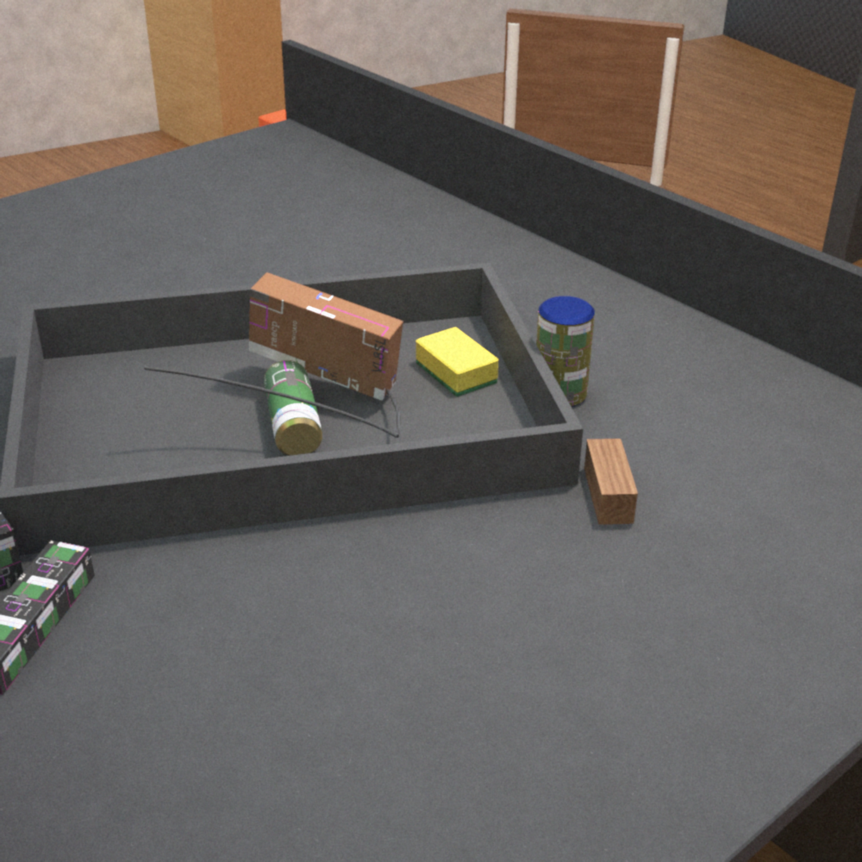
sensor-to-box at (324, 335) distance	1.42 metres.
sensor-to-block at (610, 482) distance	1.28 metres.
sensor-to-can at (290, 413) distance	1.35 metres.
